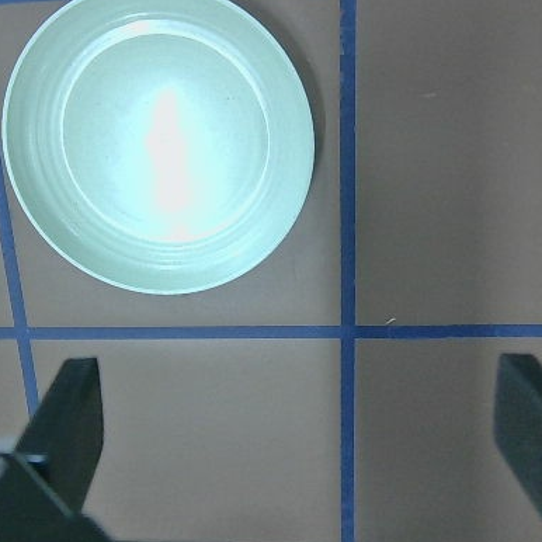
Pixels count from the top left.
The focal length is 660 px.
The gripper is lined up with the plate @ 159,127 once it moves 76 mm left and 36 mm up.
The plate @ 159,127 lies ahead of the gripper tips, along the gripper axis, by 277 mm.
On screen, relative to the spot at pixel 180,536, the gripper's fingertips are higher.
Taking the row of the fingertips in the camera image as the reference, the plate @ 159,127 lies above it.
